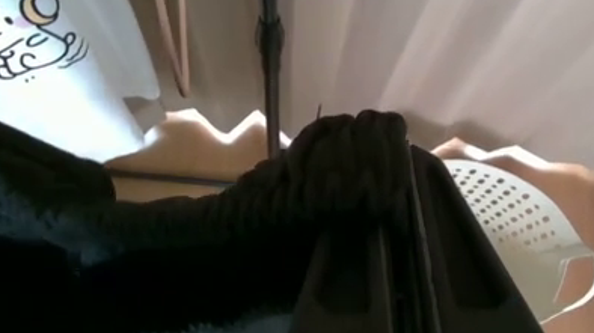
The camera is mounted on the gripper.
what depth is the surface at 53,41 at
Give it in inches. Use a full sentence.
The distance from the camera to the surface at 53,41 is 29.6 inches.

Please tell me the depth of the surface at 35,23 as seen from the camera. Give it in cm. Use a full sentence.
The camera is separated from the surface at 35,23 by 71.5 centimetres.

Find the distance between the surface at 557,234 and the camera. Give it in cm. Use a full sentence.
From the viewpoint of this photo, the surface at 557,234 is 107.7 centimetres away.

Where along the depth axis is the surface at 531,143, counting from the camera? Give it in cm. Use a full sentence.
In camera coordinates, the surface at 531,143 has a depth of 136.9 centimetres.

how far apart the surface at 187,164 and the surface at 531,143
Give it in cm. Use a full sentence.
The surface at 187,164 and the surface at 531,143 sit about 98.4 centimetres from each other.

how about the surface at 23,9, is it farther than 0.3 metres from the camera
Yes.

